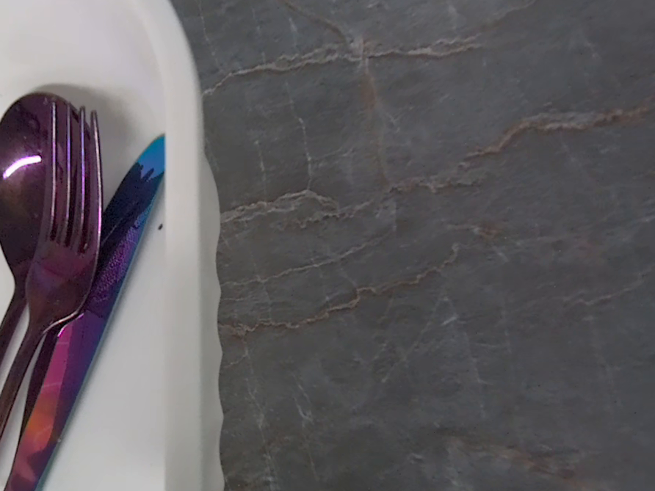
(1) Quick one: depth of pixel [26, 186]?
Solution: 12.6 centimeters
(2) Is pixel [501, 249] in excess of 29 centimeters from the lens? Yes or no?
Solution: no
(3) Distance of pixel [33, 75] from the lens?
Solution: 13.1 centimeters
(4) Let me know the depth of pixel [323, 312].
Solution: 14.0 centimeters
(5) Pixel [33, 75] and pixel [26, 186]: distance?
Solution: 3.1 centimeters
